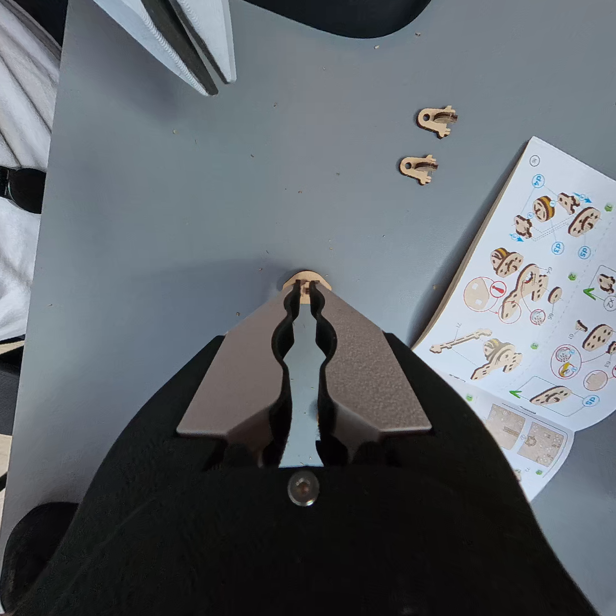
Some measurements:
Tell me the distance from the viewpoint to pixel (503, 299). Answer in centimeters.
16.3cm
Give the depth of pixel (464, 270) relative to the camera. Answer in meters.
0.161m
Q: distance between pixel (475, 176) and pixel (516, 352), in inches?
4.6in
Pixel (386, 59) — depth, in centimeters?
14.8cm
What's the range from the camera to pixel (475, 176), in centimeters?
16.0cm
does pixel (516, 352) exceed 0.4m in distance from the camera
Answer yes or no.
no
